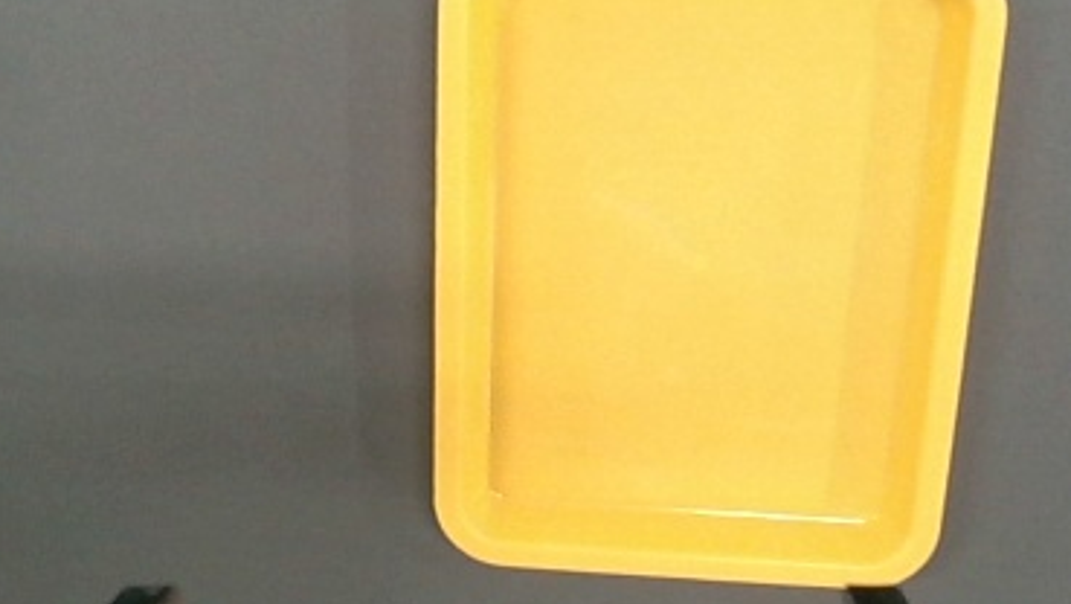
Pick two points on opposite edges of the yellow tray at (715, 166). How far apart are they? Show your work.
Real size: about 26.7 cm
Opposite edges: (435, 243), (974, 268)
Size in pixels = sqrt((974 - 435)^2 + (268 - 243)^2) = 540 px
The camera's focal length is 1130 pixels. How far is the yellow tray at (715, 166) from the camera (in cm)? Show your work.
Distance = focal length * real size / size in pixels = 1130 * 26.7 / 540 = 55.9 cm
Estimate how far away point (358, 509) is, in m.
0.64
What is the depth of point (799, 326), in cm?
59.1
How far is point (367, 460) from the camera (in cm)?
62.8
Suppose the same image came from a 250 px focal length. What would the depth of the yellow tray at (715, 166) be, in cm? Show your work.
Distance = focal length * real size / size in pixels = 250 * 26.7 / 540 = 12.4 cm
